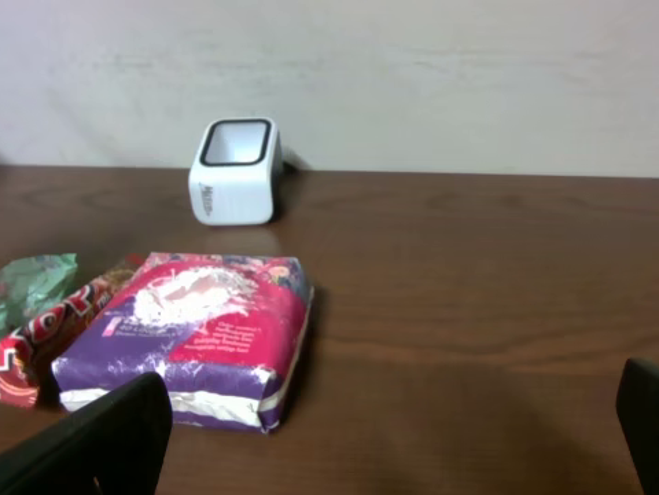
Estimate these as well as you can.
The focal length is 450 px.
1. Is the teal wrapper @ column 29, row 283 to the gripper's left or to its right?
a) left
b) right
a
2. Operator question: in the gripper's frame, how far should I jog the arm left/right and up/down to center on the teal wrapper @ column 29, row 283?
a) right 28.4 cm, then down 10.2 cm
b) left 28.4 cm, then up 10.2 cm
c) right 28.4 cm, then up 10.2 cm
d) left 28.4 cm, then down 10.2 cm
d
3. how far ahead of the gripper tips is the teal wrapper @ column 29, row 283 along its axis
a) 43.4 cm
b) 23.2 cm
b
